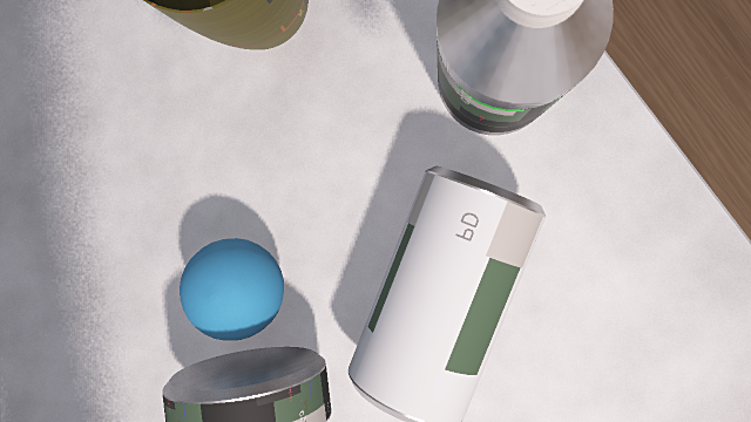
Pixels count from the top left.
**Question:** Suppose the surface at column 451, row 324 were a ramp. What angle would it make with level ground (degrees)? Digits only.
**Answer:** 10

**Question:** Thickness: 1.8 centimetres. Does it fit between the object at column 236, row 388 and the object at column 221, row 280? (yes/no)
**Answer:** no

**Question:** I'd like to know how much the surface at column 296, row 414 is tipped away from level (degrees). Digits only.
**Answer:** 51

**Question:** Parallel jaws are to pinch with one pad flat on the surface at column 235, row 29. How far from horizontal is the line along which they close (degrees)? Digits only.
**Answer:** 2

